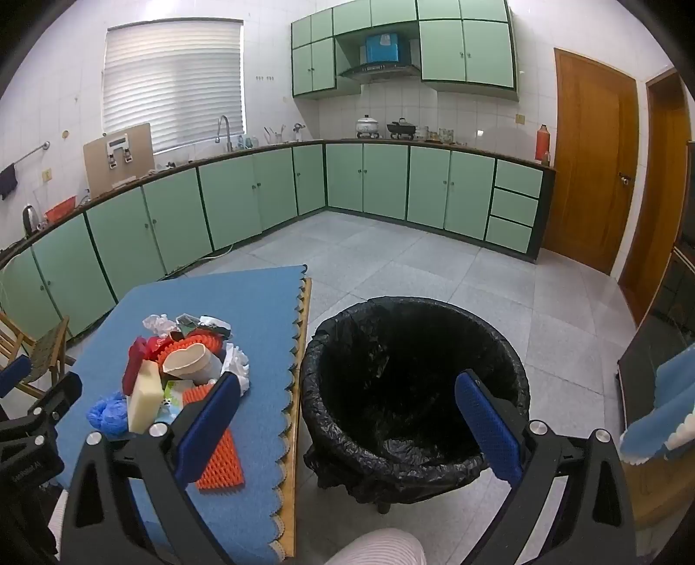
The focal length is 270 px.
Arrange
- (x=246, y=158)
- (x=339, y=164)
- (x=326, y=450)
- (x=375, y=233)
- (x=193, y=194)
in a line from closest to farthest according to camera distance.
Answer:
(x=326, y=450), (x=193, y=194), (x=246, y=158), (x=375, y=233), (x=339, y=164)

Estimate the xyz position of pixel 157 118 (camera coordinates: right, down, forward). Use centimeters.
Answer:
(-158.4, -147.9, 141.4)

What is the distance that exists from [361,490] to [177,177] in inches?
76.83

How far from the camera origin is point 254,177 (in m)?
1.94

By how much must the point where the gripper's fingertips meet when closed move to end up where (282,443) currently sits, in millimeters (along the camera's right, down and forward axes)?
(-80, 144, 156)

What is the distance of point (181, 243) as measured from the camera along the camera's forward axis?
5.362 ft

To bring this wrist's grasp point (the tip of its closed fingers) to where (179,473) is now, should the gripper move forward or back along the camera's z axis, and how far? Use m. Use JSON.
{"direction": "back", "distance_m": 0.080}

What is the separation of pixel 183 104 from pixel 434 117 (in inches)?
92.58

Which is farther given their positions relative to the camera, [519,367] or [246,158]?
[246,158]

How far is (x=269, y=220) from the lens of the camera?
88.08 inches

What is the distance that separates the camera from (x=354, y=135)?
8.901 feet

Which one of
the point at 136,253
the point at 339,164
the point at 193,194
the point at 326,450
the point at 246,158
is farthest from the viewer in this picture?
the point at 339,164

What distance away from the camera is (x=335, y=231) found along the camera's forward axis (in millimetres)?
2285

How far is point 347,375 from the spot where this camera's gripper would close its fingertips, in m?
0.33

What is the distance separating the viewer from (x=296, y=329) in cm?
46.2

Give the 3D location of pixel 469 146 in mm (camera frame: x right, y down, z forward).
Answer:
(1156, -1416, 2053)

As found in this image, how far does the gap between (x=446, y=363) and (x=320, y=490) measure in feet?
1.75

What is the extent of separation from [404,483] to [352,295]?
4.092 feet

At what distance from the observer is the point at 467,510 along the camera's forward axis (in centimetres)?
53.2

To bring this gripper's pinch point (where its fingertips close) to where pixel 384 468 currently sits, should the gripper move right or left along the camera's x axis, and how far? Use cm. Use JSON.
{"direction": "right", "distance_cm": 3.8}

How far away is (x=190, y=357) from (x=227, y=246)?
1.93m

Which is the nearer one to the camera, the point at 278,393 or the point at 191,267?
the point at 278,393

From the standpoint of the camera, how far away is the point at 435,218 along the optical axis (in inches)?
84.18

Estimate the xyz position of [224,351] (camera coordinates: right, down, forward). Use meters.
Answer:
(-0.206, 0.092, 0.407)

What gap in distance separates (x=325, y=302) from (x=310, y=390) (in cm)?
108.7

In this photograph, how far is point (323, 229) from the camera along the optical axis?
2.34 metres

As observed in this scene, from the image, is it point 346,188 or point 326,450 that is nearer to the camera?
point 326,450
